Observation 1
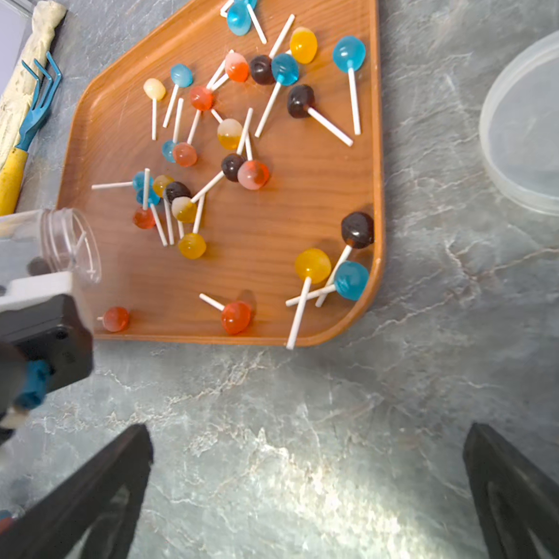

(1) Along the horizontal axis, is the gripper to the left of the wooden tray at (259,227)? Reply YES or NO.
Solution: NO
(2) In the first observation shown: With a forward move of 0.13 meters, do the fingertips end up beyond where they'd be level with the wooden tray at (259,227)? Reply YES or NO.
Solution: YES
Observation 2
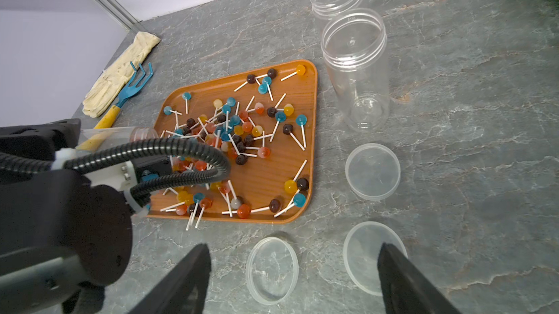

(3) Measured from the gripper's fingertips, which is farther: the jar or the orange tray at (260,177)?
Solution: orange tray
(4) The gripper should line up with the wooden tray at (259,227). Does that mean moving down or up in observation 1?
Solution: up
